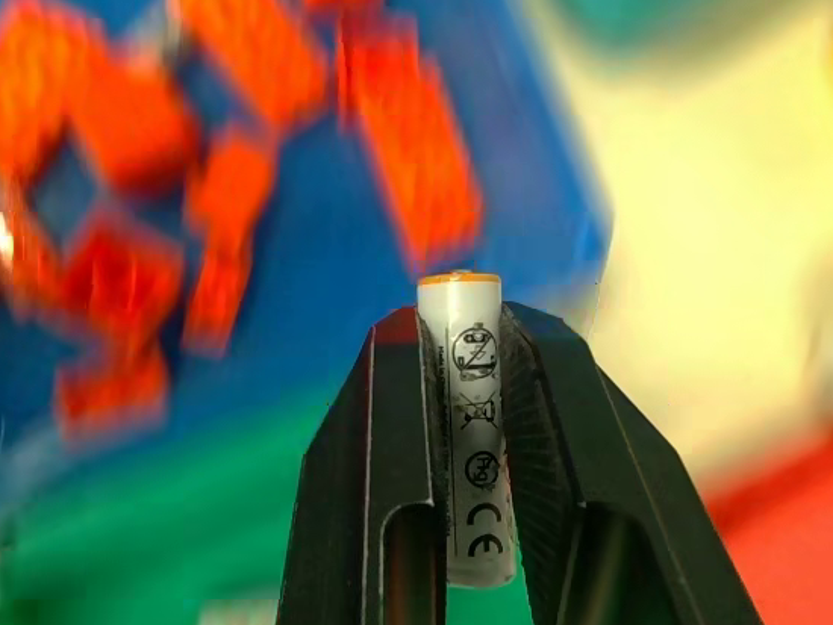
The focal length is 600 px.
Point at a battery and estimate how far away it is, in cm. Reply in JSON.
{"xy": [470, 429], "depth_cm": 8.9}
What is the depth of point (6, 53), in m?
0.200
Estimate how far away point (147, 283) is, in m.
0.185
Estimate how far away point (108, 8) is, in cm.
21.2
